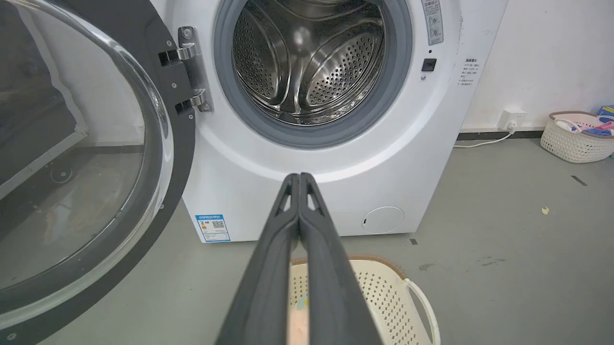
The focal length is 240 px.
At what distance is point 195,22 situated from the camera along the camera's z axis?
1.172ft

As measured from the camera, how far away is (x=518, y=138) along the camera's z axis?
3.674ft

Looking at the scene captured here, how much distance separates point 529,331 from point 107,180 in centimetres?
84.6

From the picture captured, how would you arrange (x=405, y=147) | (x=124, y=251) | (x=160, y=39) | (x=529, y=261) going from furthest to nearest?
1. (x=529, y=261)
2. (x=405, y=147)
3. (x=160, y=39)
4. (x=124, y=251)

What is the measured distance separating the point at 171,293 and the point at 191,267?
0.07 metres

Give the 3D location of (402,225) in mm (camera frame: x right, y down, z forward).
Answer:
(275, 159, 641)

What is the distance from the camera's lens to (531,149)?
1.04 meters

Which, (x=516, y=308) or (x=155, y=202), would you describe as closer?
(x=155, y=202)

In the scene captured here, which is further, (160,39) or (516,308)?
(516,308)

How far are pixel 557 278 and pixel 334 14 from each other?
0.93m

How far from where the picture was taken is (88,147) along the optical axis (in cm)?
28.6

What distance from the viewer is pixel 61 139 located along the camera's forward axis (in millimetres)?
258

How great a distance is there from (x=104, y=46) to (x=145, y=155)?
155mm

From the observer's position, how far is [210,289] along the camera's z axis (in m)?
0.57

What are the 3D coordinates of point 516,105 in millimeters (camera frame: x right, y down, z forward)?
(979, -288, 1016)

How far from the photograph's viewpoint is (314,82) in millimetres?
764

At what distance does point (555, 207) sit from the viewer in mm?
753

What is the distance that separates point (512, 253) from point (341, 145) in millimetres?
600

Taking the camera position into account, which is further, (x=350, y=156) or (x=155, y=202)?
(x=350, y=156)

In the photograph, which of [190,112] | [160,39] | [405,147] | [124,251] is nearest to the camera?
[124,251]

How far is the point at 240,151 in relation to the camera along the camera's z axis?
0.49 meters

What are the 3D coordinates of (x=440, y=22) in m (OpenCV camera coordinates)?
(0.224, -0.237, 0.365)

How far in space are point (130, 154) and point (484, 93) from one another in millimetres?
1257
